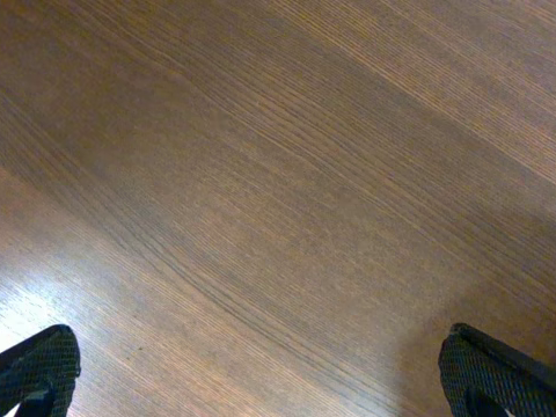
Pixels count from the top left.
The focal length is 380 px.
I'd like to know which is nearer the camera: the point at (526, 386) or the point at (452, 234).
the point at (526, 386)
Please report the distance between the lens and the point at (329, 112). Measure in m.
0.359 m
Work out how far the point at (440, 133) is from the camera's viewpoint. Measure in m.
0.353 m
